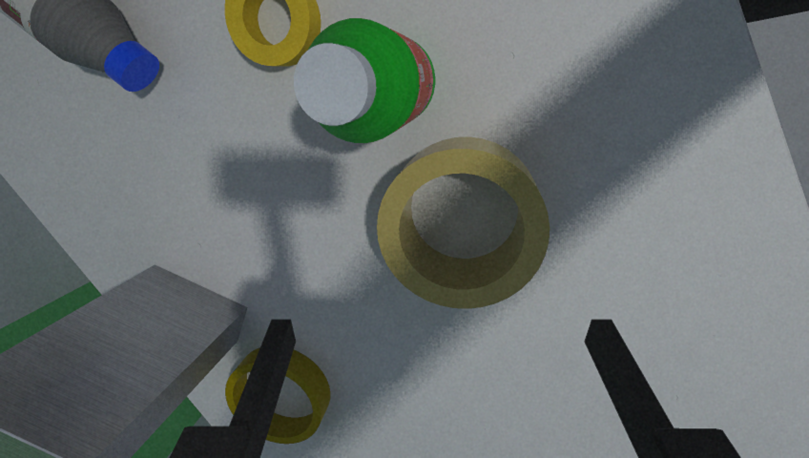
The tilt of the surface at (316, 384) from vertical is 0 degrees.
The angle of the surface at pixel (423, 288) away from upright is 90 degrees.
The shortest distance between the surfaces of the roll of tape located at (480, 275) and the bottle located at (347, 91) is 21 mm.
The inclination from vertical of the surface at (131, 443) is 0 degrees.
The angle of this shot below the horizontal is 67 degrees.
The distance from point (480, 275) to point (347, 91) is 161 mm.
